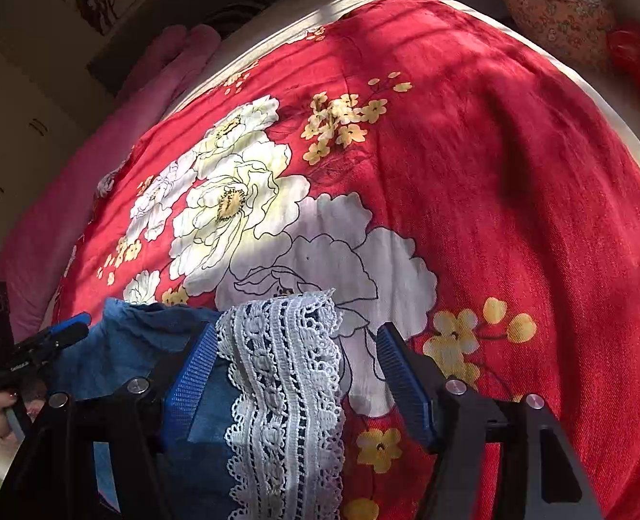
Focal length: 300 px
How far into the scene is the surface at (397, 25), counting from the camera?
roughly 29.2 centimetres
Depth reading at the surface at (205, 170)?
roughly 33.2 centimetres
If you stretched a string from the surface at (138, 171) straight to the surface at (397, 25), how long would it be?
roughly 54.4 centimetres
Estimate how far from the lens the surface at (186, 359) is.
roughly 8.7 centimetres
